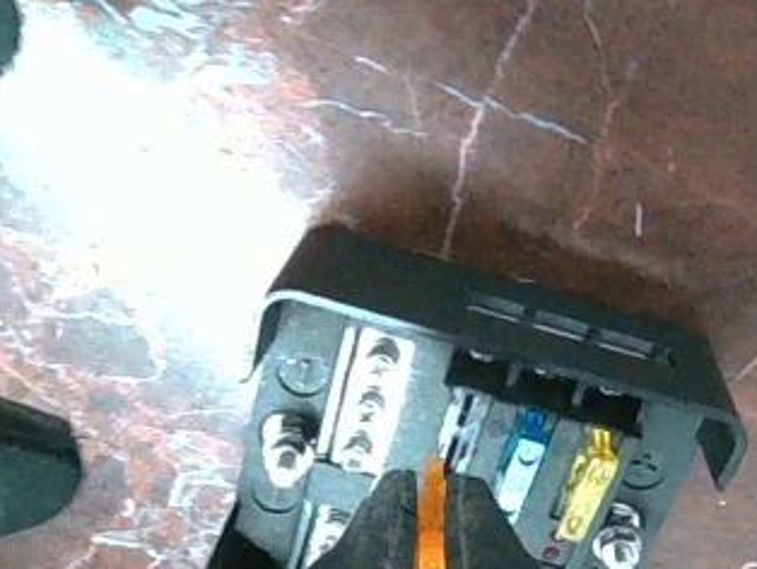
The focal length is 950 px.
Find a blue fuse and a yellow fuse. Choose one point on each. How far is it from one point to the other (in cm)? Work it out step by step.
Blue fuse: at (536, 425), depth ≈ 17.0 cm
Yellow fuse: at (589, 483), depth ≈ 17.0 cm
Gap across the image ≈ 1.4 cm
Depth gap = 17.0 - 17.0 = 0.0 cm
Distance = √(gap across the image² + depth gap²) = √(1.4² + 0.0²) = 1.4 cm
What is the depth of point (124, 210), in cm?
18.7
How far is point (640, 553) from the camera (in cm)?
18.4
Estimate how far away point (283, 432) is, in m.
0.176
